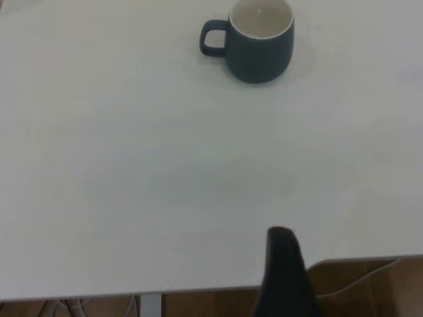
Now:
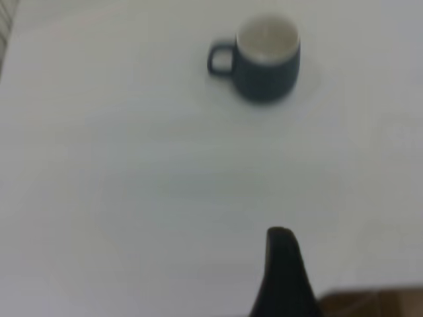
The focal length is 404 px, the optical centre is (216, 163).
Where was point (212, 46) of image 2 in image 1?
[205, 27]
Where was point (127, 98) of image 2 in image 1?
[120, 79]
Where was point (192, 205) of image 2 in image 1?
[185, 184]
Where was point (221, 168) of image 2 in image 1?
[215, 147]
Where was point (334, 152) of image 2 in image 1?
[328, 131]
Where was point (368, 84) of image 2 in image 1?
[362, 65]
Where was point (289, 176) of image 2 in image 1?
[284, 155]
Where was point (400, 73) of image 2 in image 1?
[394, 54]
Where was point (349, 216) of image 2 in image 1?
[344, 194]
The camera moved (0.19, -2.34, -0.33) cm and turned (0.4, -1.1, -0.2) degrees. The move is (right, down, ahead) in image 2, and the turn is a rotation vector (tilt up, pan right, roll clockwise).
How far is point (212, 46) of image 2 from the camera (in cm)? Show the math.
Match in image 1: (205, 27)
Lens distortion: small
Corrected for the turn = (205, 27) rotated by (-0.4, 1.1, 0.2) degrees = (213, 30)
Shift in y = 30 - 46 = -16 px
Pixels from centre = 30 - 163 = -133 px
Depth = (focal length * move down - pixels from centre * move ahead) / shift = (404 * (-2.34) - (-133) * (-0.33)) / (-16) = (-945.36 - 43.89) / (-16) = -989.25 / (-16) = 61.8 cm
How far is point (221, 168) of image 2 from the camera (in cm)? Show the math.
Match in image 1: (215, 147)
Lens distortion: small
Corrected for the turn = (215, 147) rotated by (-0.4, 1.1, 0.2) degrees = (223, 150)
Shift in y = 150 - 168 = -18 px
Pixels from centre = 150 - 163 = -13 px
Depth = (focal length * move down - pixels from centre * move ahead) / shift = (404 * (-2.34) - (-13) * (-0.33)) / (-18) = (-945.36 - 4.29) / (-18) = -949.65 / (-18) = 52.8 cm
